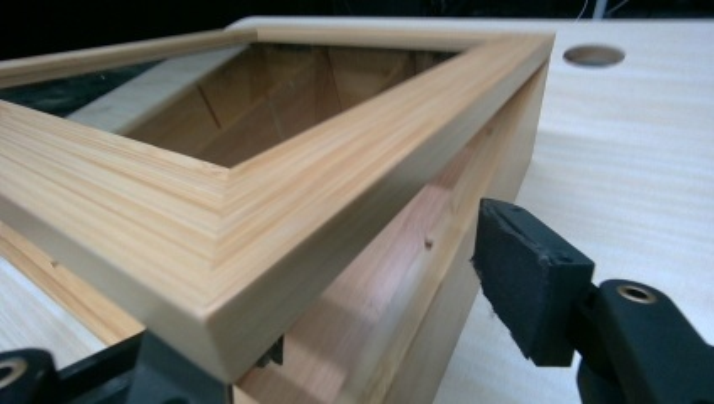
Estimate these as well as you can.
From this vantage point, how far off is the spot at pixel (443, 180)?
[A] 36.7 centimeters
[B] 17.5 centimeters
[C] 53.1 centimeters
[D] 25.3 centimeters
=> D
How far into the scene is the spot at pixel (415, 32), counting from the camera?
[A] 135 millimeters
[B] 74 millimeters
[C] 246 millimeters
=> C
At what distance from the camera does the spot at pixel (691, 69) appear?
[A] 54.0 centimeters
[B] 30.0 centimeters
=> B
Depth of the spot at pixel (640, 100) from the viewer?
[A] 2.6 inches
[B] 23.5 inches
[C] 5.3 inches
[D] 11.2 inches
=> D
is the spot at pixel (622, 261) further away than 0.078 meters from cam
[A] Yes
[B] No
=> A
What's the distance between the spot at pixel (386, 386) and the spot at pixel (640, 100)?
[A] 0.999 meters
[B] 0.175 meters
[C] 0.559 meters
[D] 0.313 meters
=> D
